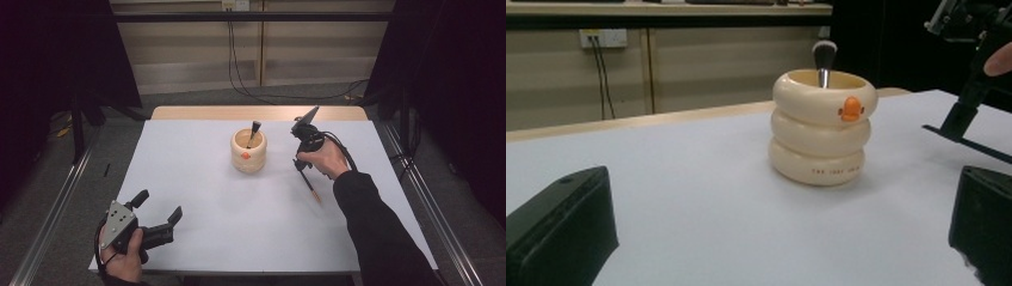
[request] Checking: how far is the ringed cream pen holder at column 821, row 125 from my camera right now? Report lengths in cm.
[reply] 32.5cm
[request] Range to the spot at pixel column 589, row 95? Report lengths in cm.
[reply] 139.9cm
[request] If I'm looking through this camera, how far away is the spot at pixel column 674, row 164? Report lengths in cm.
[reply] 37.3cm
